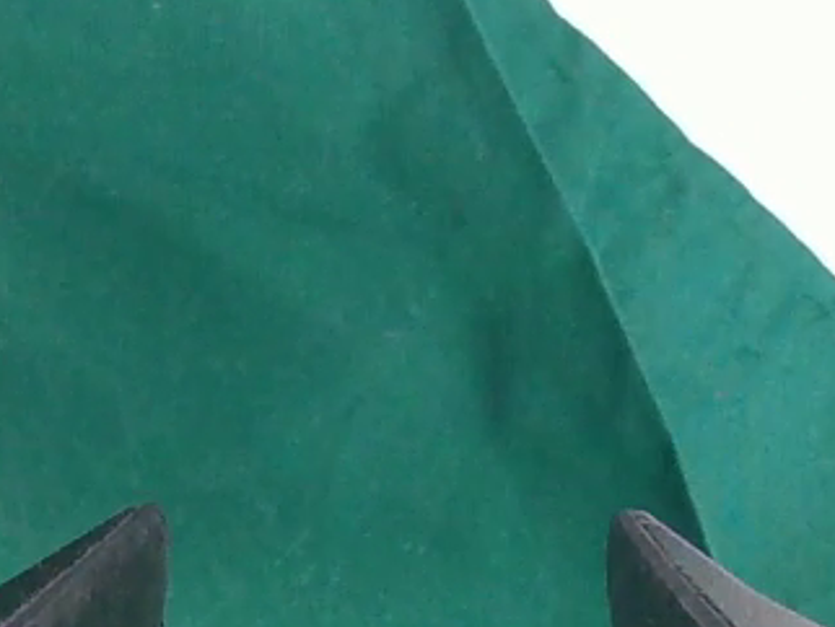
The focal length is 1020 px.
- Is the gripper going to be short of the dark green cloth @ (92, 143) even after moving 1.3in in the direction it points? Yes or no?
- Yes.
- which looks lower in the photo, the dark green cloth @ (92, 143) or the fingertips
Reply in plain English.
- In the photo, the fingertips appear lower than the dark green cloth @ (92, 143).
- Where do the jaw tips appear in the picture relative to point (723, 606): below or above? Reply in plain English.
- The jaw tips appear above point (723, 606) in the picture.
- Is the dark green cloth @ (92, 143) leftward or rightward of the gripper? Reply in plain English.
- Hmm, left.
